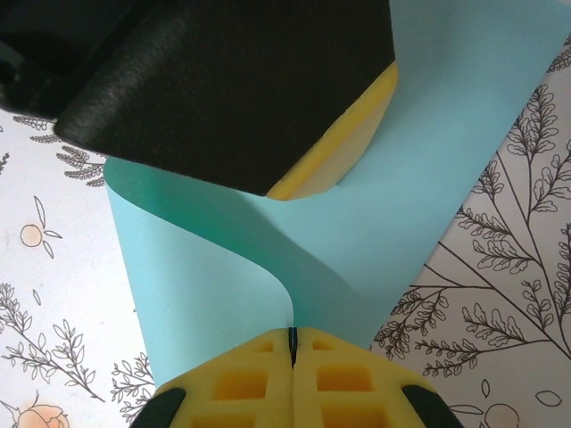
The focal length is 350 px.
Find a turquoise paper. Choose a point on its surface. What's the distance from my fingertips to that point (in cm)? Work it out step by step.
Where the fingertips would meet: at (292, 346), depth ≈ 9.3 cm
Turquoise paper: at (345, 249), depth ≈ 10.4 cm
Ahead = object depth − fingertip depth = 10.4 − 9.3 = 1.1 cm
Right of the fingertips ≈ 1.6 cm
Down from the fingertips ≈ -2.5 cm
Straight-line distance = √(ahead² + right² + down²) = √(1.1² + 1.6² + (-2.5)²) = 3.2 cm
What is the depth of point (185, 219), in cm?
10.9
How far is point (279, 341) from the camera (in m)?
0.082
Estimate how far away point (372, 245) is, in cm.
10.3
